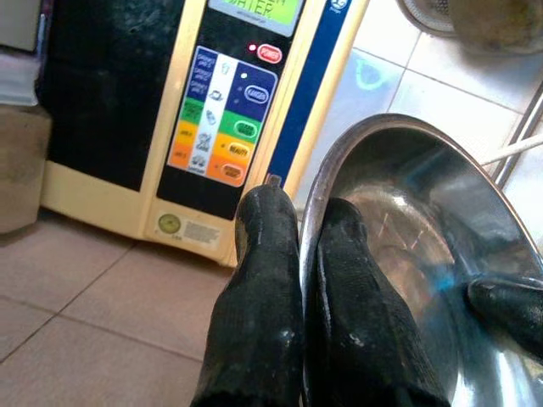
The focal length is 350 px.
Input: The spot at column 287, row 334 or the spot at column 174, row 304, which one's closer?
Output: spot at column 287, row 334
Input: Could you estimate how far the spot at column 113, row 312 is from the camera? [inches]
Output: 9.6
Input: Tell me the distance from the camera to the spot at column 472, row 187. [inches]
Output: 7.0
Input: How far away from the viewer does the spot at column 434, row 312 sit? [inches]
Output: 6.8
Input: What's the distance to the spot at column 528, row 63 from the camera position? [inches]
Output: 17.6
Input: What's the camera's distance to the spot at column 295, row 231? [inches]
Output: 3.3
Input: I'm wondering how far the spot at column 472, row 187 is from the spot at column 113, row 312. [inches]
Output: 9.8
